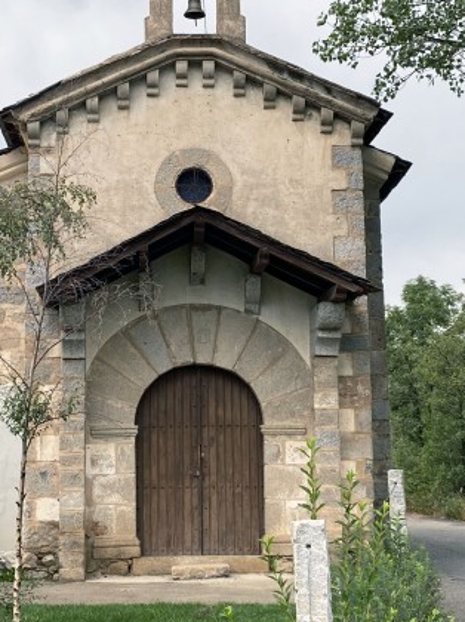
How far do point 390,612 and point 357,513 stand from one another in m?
6.72

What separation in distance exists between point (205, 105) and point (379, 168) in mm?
2660

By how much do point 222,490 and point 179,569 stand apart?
1176 mm

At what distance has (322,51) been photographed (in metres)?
14.1

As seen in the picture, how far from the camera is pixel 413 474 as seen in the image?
30.2 m

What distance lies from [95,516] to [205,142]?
4.98 metres

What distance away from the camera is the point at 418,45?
1346 cm

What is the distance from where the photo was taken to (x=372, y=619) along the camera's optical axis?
5.59 meters

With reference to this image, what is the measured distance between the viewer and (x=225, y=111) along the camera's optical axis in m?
13.1

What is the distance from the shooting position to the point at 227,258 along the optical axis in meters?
12.6

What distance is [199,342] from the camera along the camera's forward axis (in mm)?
12684

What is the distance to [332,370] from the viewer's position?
12.3m

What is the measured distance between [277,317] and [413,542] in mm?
6456

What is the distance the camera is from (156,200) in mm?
12826

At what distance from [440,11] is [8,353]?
7329 mm

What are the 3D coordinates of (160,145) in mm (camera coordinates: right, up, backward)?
(-942, 2162, -12938)

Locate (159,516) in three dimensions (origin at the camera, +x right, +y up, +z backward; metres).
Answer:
(-0.93, -2.60, -12.65)

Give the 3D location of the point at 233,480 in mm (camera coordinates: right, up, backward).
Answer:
(5, -2165, -12762)
